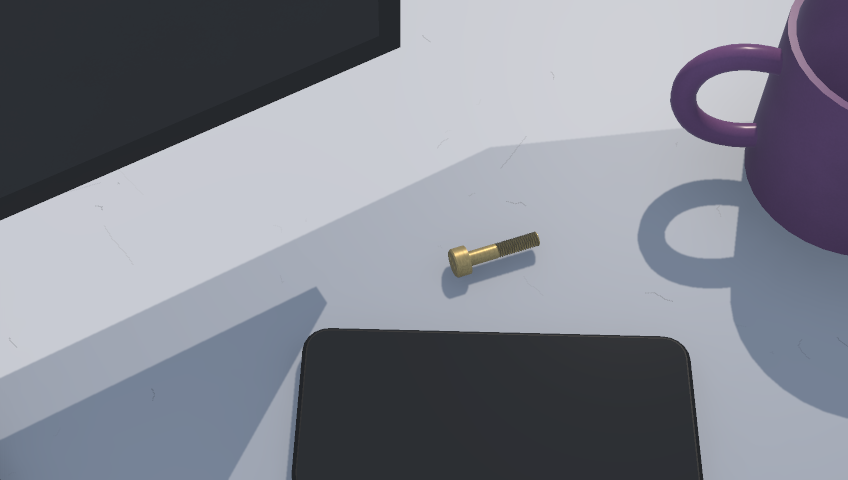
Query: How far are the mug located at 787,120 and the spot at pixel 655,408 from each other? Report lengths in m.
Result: 0.118 m.
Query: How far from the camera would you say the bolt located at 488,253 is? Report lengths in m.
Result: 0.500 m.
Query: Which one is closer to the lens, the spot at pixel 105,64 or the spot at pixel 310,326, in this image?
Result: The spot at pixel 105,64.
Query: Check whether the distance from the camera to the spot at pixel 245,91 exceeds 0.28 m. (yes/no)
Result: Yes.
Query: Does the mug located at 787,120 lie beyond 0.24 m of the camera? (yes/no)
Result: Yes.
